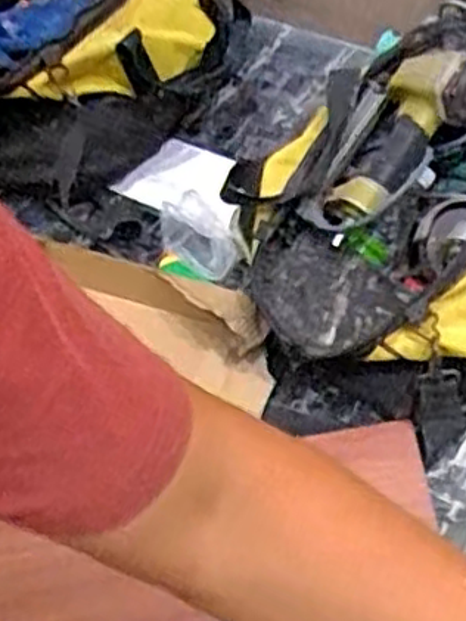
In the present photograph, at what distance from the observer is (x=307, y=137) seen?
3.351 ft

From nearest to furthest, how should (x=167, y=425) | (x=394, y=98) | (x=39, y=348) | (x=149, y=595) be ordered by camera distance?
(x=39, y=348) → (x=167, y=425) → (x=149, y=595) → (x=394, y=98)

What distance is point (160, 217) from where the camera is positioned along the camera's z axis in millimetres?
1133

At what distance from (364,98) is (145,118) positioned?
0.311 m

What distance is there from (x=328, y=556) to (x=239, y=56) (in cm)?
107.4

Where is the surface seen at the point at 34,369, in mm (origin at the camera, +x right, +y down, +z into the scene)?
(-69, 21, 311)

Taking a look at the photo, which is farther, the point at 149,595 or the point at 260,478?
the point at 149,595

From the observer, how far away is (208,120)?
1.288m

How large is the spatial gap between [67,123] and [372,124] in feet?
1.272

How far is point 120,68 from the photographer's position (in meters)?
1.130

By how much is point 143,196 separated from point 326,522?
85.2cm

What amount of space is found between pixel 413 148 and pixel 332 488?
59.7 centimetres

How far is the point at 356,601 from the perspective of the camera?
38.8 centimetres

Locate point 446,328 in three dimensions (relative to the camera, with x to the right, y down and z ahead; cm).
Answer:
(21.3, 1.8, 84.9)

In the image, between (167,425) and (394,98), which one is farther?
(394,98)

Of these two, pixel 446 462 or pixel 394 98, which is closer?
pixel 446 462

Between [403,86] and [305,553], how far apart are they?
27.41 inches

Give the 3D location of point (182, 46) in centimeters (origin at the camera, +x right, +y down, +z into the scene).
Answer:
(-6.4, -34.3, 117.4)

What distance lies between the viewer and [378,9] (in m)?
1.266

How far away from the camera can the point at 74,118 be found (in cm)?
111.5

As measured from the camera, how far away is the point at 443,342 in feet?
2.751

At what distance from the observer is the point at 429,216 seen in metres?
0.940

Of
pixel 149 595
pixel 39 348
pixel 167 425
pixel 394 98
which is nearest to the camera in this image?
pixel 39 348
